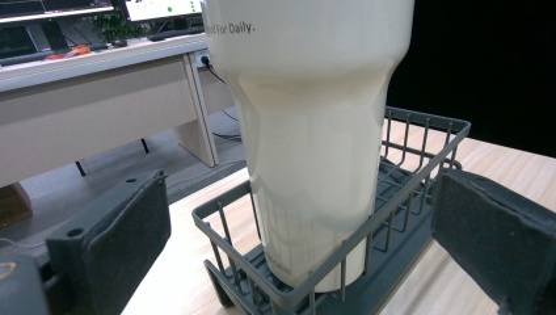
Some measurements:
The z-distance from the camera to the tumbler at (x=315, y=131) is 5.1 in.
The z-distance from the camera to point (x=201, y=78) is 58.9 in.
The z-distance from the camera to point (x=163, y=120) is 56.8 in.
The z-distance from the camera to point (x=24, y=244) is 51.0 in.
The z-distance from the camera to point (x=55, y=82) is 43.9 in.
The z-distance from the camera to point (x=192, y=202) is 14.7 in.
